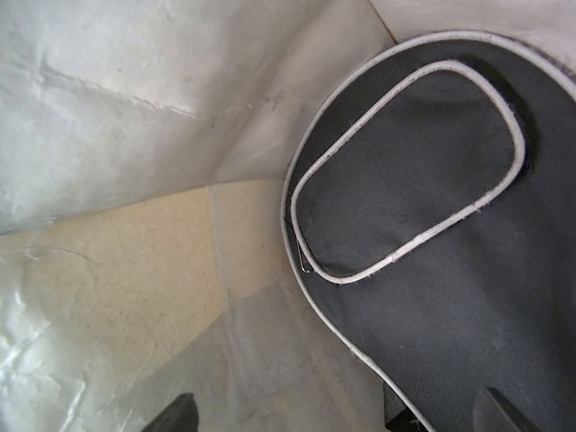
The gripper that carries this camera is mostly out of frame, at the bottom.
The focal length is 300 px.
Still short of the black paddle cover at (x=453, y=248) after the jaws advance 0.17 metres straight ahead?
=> No
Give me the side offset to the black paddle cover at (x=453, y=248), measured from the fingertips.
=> 0.075 metres to the right or so.
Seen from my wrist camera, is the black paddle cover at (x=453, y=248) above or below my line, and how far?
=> Move 0.007 metres up.
